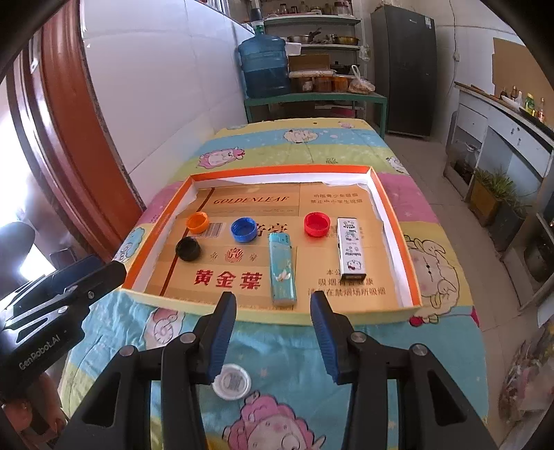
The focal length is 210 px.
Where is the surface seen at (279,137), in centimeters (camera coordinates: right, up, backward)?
(1.2, 26.6, -49.3)

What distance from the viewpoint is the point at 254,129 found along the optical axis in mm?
576

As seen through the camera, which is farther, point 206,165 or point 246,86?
point 246,86

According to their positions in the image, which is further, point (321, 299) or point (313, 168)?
point (313, 168)

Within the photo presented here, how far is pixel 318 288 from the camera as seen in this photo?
0.201 meters

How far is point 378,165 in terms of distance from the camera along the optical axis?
1.159ft

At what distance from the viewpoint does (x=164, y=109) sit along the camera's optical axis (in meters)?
0.379

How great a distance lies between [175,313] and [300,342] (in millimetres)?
131

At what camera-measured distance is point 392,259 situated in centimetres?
20.6

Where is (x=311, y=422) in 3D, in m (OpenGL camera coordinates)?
(0.028, -0.140, -0.119)

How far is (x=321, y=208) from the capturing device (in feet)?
0.908

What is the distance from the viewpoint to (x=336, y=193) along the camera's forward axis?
0.298m

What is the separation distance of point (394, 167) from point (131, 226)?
513mm

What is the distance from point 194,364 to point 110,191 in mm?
349

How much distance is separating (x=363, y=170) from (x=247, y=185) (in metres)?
0.186

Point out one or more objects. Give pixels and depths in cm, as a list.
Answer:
- cartoon-print cloth (312, 145): 43.3 cm
- black cap (188, 248): 24.1 cm
- shallow cardboard tray (395, 222): 20.6 cm
- white lighter (350, 248): 21.2 cm
- white cap (231, 381): 14.6 cm
- teal lighter (283, 268): 20.7 cm

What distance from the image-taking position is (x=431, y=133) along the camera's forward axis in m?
1.687

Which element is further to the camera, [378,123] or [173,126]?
[378,123]
